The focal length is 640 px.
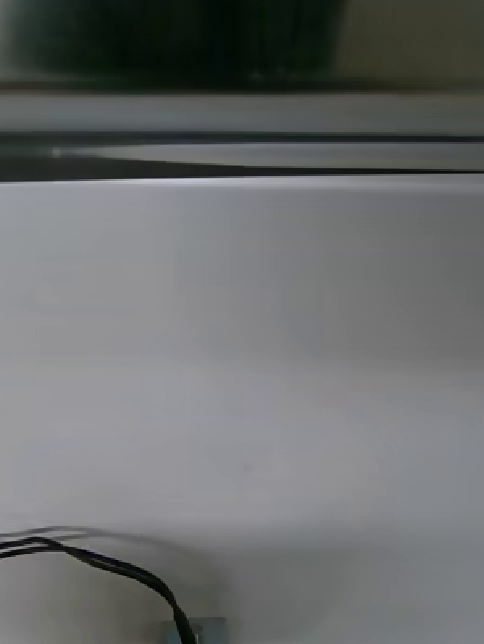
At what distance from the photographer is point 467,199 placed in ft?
0.253

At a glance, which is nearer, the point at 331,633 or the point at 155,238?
the point at 155,238

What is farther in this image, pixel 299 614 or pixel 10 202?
pixel 299 614

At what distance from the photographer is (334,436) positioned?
0.089 m

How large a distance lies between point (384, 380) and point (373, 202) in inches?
0.95

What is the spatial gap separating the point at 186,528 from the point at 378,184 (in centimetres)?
5.6

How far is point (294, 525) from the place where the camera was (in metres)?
0.095

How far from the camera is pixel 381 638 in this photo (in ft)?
0.354

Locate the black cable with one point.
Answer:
(26, 549)

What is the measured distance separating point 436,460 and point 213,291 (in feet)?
0.139

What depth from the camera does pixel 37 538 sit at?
9.1cm

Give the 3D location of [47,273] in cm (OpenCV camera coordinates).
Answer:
(-2.3, -0.6, 7.5)

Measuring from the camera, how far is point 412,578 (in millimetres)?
102

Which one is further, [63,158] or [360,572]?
[360,572]

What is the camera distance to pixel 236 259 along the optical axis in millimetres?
77

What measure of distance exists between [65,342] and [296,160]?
35mm

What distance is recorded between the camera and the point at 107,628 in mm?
101

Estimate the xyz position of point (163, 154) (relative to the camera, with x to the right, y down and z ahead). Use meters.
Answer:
(-0.009, -0.018, 0.071)
